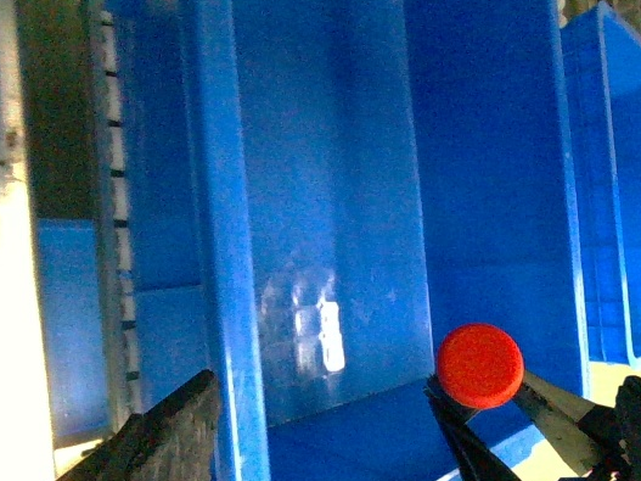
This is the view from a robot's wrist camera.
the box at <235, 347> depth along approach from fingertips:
7.7 cm
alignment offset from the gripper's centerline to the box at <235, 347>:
6.2 cm to the left, then 5.0 cm down
